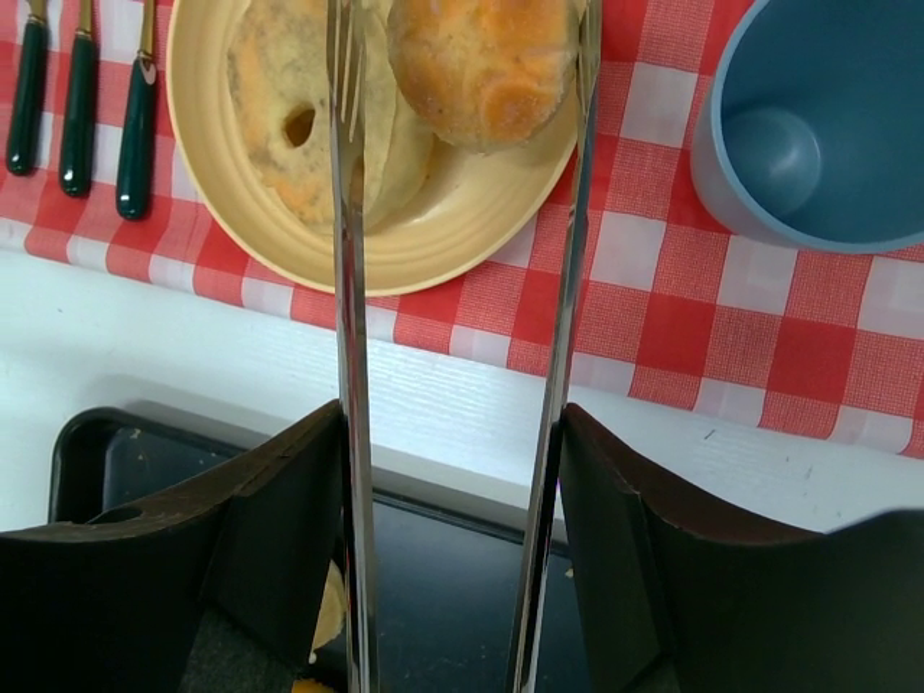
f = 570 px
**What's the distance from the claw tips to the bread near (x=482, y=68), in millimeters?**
116

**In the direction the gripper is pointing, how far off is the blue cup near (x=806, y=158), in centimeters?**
13.4

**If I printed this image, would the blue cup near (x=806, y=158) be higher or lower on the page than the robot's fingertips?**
higher

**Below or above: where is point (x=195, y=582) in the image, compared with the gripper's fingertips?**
below

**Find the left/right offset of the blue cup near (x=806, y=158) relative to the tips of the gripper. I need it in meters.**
right 0.147

